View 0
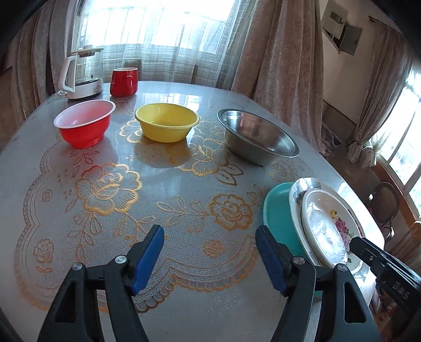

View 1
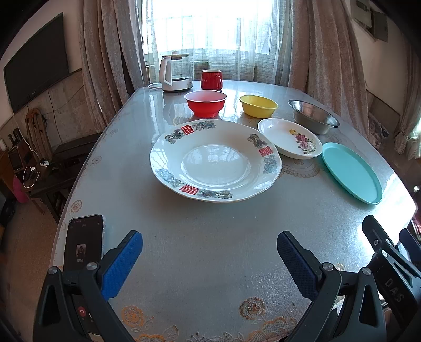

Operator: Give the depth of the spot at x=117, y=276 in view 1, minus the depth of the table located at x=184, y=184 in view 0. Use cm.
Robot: -14.7 cm.
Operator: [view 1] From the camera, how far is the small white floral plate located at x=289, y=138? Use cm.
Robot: 34.5 cm.
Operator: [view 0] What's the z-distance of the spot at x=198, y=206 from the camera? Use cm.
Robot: 19.3 cm.
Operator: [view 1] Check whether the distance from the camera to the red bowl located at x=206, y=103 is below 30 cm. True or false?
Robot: False.
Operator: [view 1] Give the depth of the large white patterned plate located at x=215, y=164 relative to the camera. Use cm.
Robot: 26.4 cm.
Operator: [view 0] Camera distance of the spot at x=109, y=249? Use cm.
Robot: 12.5 cm.
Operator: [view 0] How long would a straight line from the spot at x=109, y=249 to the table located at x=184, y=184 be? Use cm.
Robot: 12.5 cm.
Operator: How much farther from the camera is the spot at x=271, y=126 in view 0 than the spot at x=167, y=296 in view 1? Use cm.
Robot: 20.0 cm.
